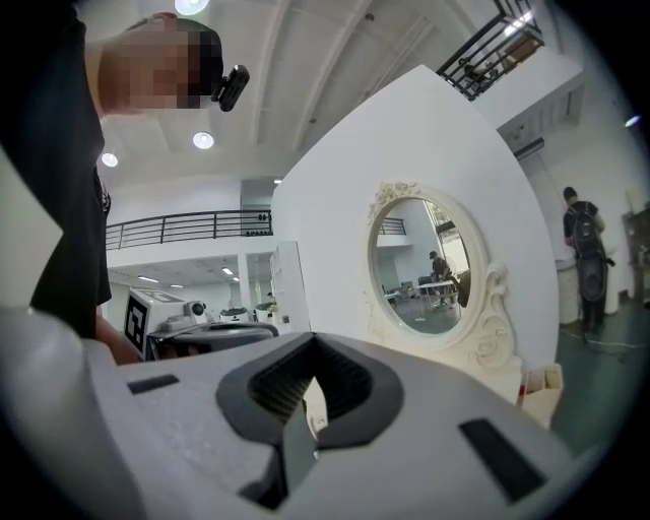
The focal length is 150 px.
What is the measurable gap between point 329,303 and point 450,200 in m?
1.085

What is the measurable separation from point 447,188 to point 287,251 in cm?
180.0

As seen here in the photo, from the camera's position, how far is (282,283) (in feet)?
6.236

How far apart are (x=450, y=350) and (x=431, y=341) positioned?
8.0 cm

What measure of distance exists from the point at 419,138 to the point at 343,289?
94.3cm

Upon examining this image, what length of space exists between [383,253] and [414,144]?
1.690 feet

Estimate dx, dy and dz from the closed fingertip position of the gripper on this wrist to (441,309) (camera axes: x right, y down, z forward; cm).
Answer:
(46.6, 14.1, 37.7)

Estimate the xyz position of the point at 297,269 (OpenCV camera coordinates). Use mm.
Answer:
(-309, 142, 1932)

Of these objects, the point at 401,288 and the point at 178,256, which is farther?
the point at 178,256

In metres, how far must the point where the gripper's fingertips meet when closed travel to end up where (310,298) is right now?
1.594

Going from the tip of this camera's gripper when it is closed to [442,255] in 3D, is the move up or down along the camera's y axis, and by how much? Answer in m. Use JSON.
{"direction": "up", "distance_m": 0.065}

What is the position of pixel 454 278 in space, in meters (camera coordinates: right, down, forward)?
(0.469, 0.071, 0.439)

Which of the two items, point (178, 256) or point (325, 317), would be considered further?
point (178, 256)

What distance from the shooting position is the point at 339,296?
43.12 inches

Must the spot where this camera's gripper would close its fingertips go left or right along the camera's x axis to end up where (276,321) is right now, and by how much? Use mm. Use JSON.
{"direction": "left", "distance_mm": 598}

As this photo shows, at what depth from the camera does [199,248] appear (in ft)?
10.909

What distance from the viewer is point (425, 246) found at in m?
0.553

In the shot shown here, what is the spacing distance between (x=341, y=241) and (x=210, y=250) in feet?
12.248

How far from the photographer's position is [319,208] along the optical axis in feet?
4.295

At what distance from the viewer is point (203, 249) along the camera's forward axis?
333.9 centimetres

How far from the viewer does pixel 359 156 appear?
78.9 centimetres

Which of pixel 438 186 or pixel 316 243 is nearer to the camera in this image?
pixel 438 186

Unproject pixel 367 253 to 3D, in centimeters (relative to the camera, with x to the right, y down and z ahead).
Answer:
(23.5, -2.6, 76.7)

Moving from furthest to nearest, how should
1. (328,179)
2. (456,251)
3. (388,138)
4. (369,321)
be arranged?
(328,179), (369,321), (388,138), (456,251)

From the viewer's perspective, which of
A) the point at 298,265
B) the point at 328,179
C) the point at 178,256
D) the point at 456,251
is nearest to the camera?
the point at 456,251

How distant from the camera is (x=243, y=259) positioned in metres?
3.437

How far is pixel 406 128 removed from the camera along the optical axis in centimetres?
49.2
